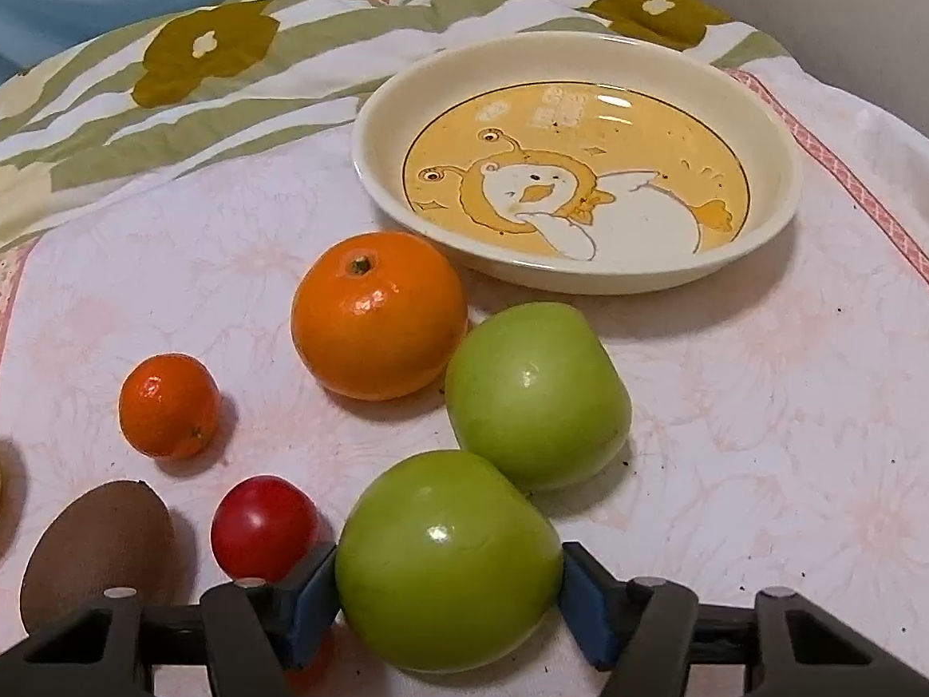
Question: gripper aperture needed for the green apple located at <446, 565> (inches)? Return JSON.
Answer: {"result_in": 2}

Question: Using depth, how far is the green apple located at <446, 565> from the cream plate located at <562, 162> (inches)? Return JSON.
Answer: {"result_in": 8}

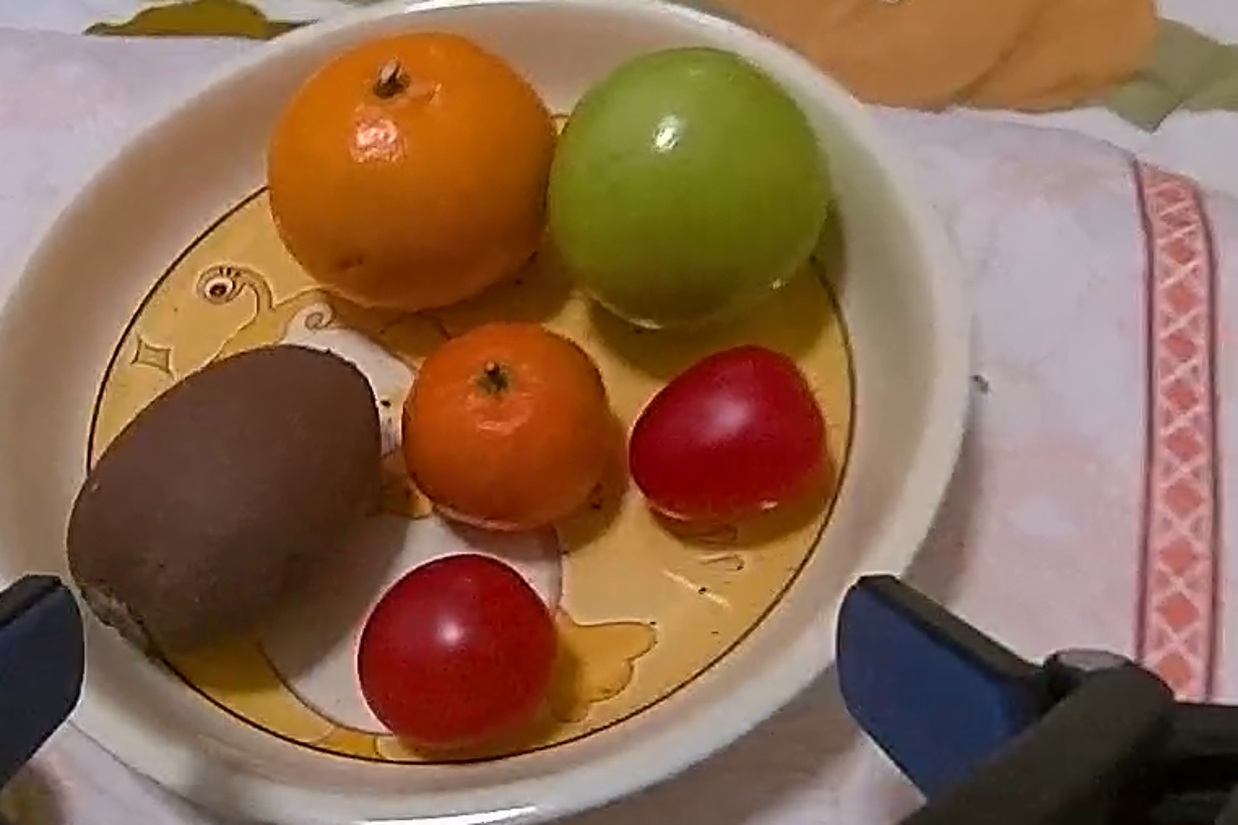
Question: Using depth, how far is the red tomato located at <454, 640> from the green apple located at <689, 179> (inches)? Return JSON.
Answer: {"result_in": 4}

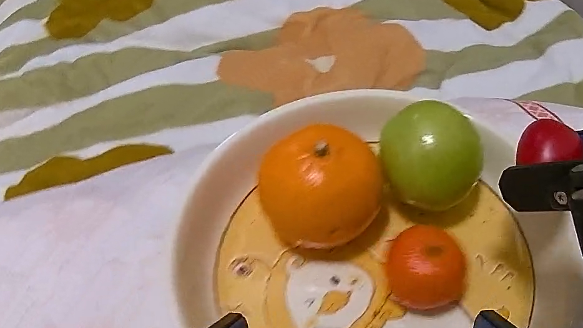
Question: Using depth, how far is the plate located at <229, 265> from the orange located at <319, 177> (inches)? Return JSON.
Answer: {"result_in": 3}

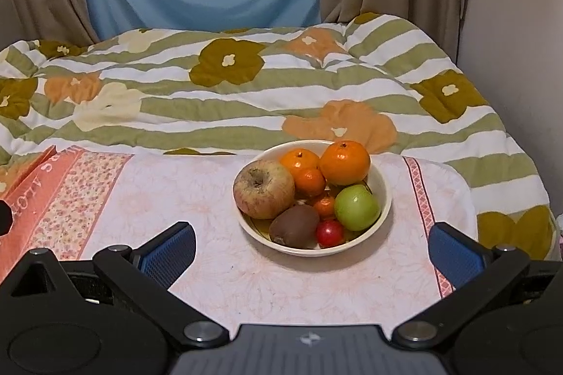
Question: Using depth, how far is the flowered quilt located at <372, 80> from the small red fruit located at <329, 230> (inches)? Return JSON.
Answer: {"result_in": 27}

